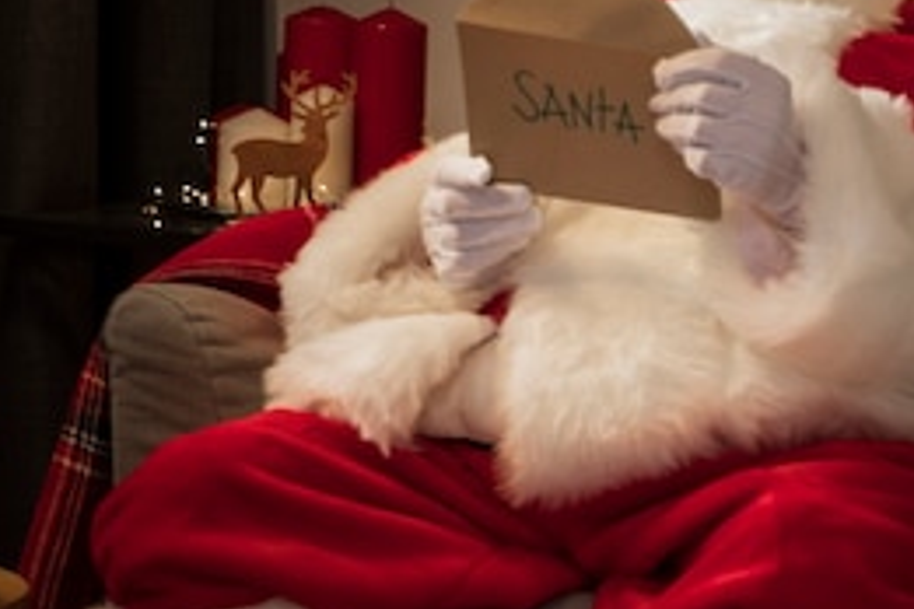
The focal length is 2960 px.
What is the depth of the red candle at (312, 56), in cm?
333.8
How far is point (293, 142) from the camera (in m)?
3.275
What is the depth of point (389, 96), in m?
3.342
